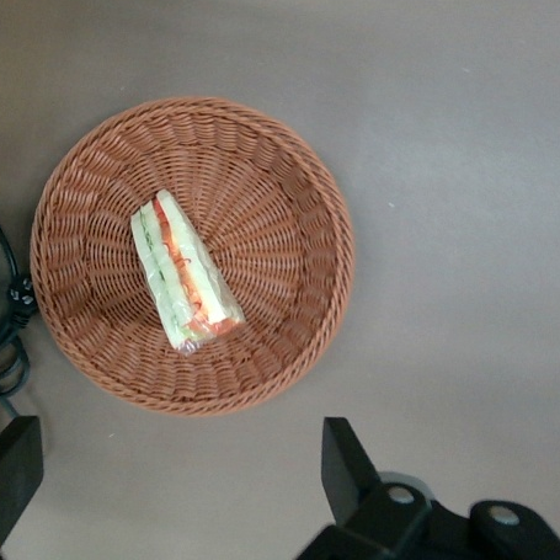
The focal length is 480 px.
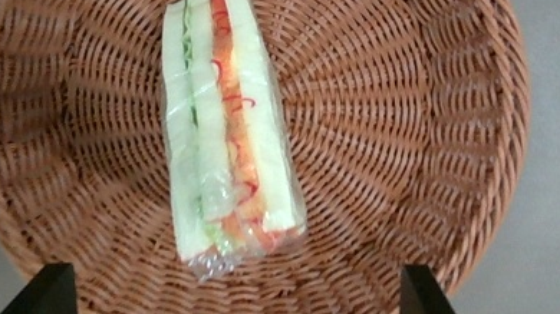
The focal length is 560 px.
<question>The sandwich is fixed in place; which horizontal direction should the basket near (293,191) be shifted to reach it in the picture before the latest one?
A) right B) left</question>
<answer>B)</answer>
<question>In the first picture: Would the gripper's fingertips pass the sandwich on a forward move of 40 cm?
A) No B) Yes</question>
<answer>B)</answer>
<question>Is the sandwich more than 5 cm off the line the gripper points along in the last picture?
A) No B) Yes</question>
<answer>A)</answer>
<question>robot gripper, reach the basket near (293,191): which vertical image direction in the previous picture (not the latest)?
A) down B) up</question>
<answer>B)</answer>
